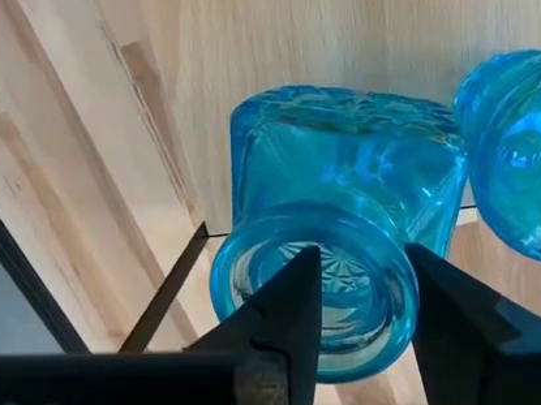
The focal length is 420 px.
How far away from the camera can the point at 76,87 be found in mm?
269

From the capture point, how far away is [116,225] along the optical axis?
0.310 metres

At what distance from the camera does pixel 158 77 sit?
0.257 meters

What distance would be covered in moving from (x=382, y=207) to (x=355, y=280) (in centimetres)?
2.1

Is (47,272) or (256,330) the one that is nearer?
(256,330)

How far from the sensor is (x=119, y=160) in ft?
0.939

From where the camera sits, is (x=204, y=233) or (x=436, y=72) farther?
(x=204, y=233)

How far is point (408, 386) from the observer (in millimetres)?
331

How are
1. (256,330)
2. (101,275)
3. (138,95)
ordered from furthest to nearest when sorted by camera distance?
(101,275)
(138,95)
(256,330)

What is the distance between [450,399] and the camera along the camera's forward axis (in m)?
0.072

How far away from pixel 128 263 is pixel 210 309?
6.9 cm

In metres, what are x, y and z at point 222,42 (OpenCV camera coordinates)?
(-0.024, -0.083, 0.222)

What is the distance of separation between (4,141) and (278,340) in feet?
0.974

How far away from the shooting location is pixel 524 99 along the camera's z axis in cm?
11.2

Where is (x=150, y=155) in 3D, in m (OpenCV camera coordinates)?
(-0.075, -0.030, 0.281)

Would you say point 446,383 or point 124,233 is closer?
point 446,383

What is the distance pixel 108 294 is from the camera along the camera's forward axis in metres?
0.340

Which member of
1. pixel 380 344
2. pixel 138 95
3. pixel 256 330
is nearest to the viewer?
pixel 256 330

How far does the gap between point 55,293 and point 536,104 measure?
13.82 inches

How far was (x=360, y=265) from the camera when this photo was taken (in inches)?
3.73

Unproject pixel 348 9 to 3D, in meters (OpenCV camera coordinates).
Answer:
(0.038, -0.093, 0.198)

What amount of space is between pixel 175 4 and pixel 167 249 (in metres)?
0.164

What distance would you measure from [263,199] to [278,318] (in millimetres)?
50
